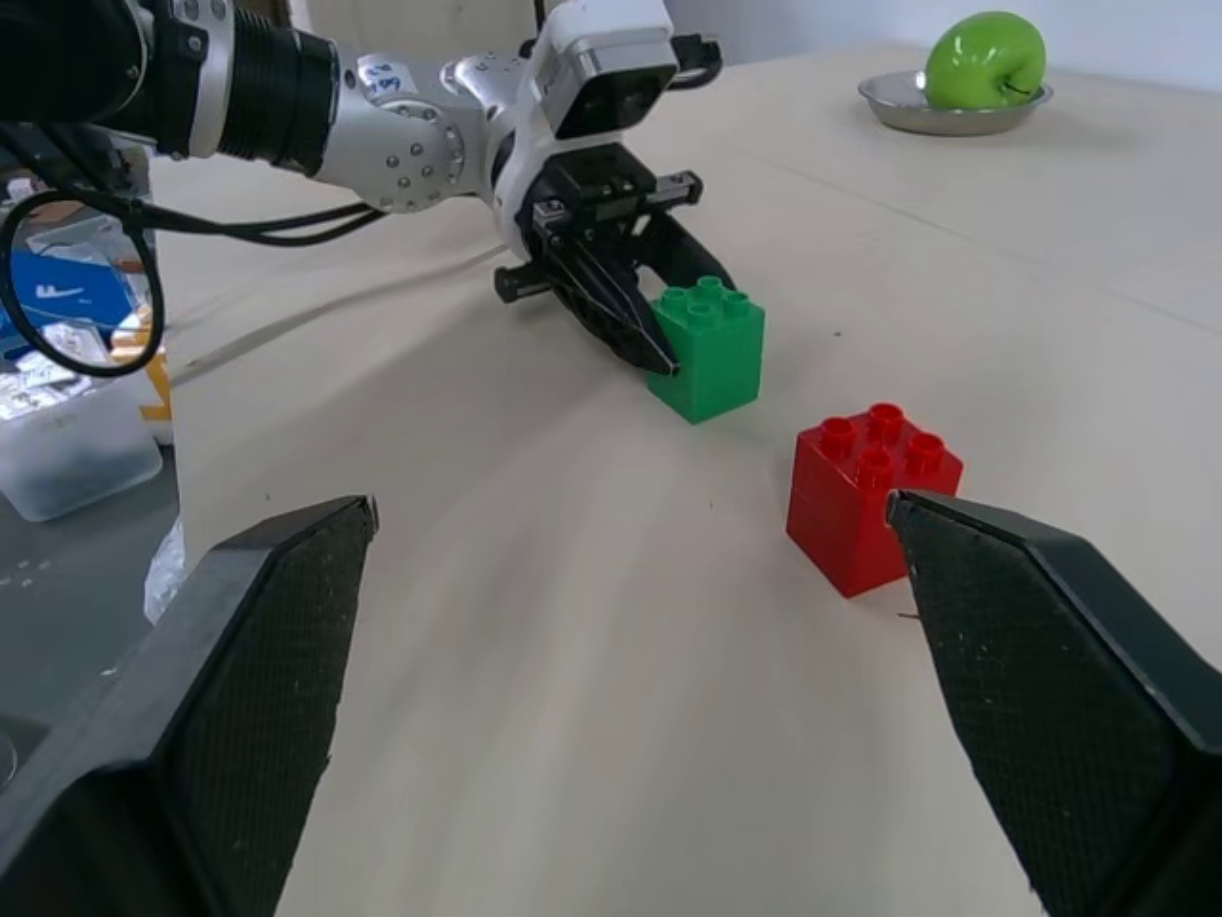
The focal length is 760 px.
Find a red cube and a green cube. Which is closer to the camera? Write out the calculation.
Red cube: at (854, 459), depth ~ 20.1 cm
Green cube: at (711, 323), depth ~ 26.1 cm
Depths: 20.1 < 26.1
Closer: red cube
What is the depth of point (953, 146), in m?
0.54
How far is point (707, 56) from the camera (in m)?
0.30
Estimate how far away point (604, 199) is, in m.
0.30
